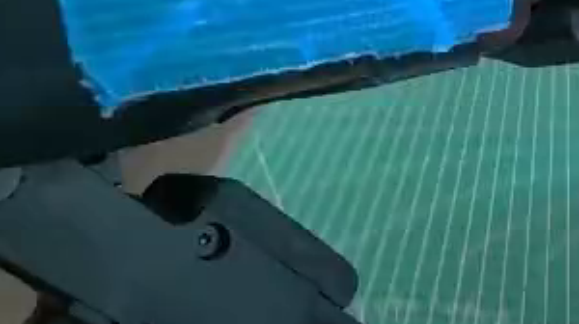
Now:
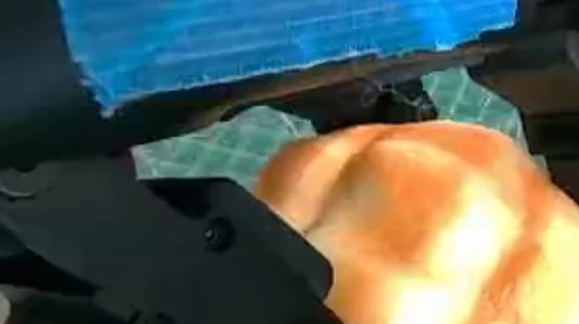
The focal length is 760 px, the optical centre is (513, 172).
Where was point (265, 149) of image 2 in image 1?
out of view
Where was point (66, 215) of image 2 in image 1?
on the gripper
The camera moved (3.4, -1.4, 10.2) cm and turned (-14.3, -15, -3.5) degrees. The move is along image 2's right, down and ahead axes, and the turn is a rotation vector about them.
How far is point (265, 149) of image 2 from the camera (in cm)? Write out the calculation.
Same point in image 1: out of view, so can't triangulate
Estimated depth ~ 22.9 cm
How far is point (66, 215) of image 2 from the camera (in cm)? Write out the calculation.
Same point in image 1: it moves with the camera, so can't triangulate
Estimated depth ~ 6.8 cm
